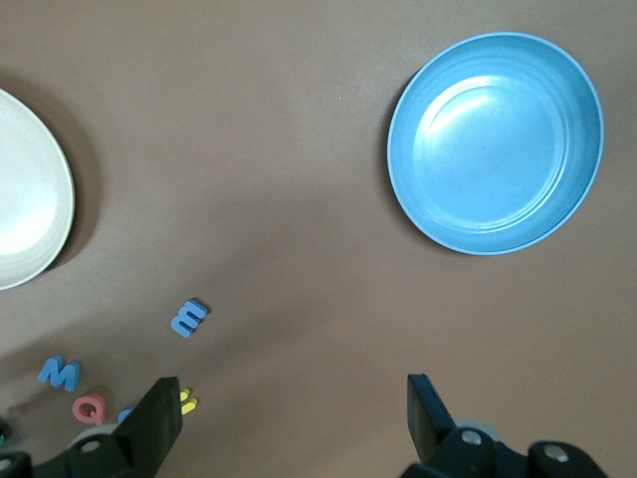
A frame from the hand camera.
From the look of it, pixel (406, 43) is 35.3 cm from the camera.
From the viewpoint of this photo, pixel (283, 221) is 38.5 cm away.
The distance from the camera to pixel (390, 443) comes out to 43.8 cm.
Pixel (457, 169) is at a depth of 37.1 cm.
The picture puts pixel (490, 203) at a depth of 37.7 cm.
